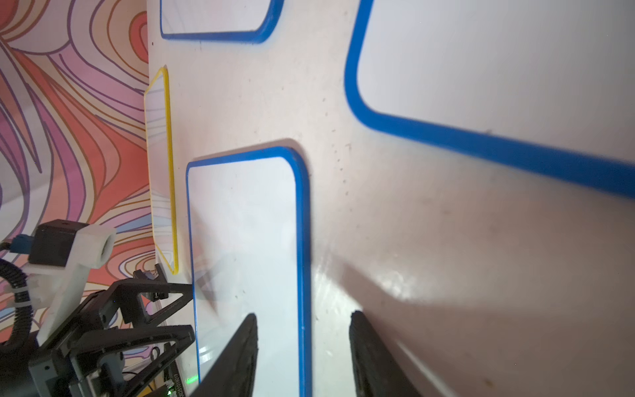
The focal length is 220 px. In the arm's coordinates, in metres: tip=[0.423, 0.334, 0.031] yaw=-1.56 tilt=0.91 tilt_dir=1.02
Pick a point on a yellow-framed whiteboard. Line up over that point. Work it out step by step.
Yellow-framed whiteboard: at (157, 93)
Going straight down, the gripper lands at: (338, 309)
Gap right in the image ~ -0.367 m
Gap up in the image ~ 0.202 m
Image right, in the arm's axes = (cos(yaw), sin(yaw)) = (cos(-1.56), sin(-1.56)) = (0.011, -1.000)
Image up, in the arm's axes = (-sin(yaw), cos(yaw)) = (1.000, 0.011)
Move = gap right * image right + gap up * image up = -0.367 * (0.011, -1.000) + 0.202 * (1.000, 0.011) = (0.198, 0.369) m
Goal = tip + move = (0.423, 0.334) + (0.198, 0.369) = (0.621, 0.703) m
Length of the move = sqrt(0.198**2 + 0.369**2) = 0.419 m
Lined up before moving (within 0.02 m)? 0.419 >= 0.02, so no
